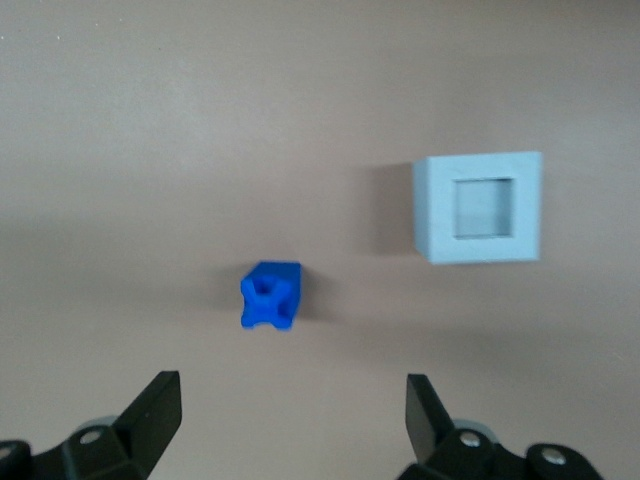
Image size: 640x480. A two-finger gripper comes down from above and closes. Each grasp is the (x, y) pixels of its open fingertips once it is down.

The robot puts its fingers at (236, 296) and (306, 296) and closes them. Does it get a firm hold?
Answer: Yes

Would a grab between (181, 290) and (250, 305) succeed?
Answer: No

